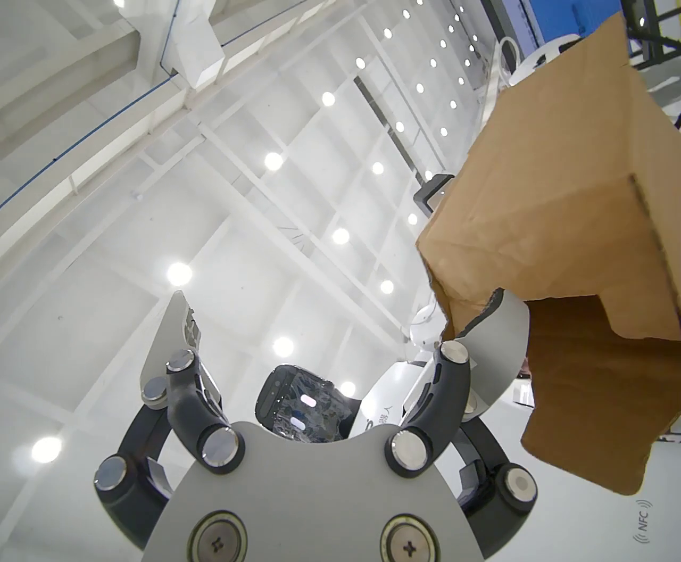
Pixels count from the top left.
3D distance between point (79, 156) and point (300, 153)	10.8 ft
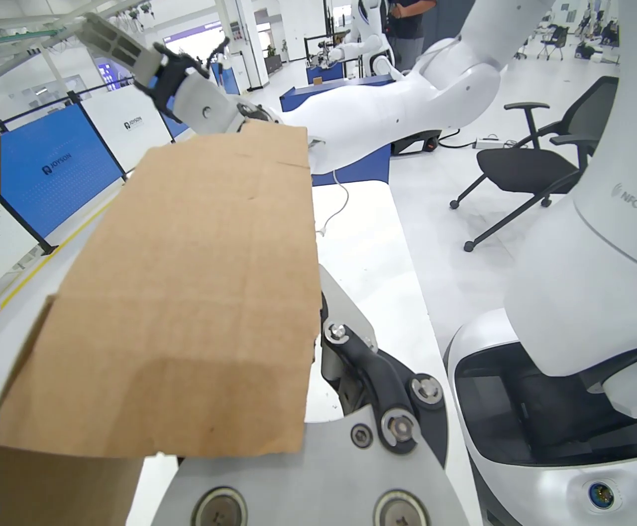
3D distance between the black office chair at (538, 164) and point (532, 335)	4.3 ft
